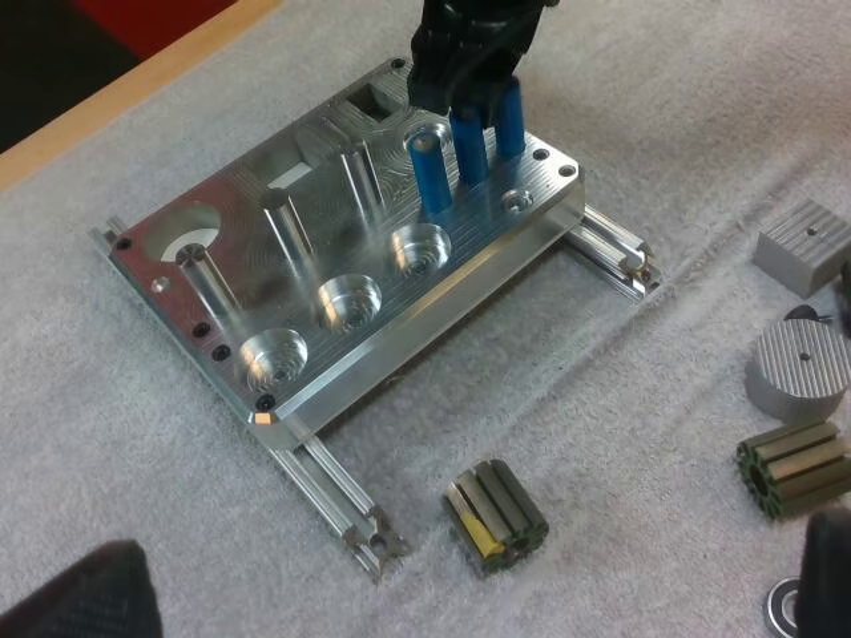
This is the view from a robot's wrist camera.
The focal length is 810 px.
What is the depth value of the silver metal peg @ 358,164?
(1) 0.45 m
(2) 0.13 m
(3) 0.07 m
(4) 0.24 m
(1)
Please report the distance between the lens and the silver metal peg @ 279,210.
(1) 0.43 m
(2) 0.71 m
(1)
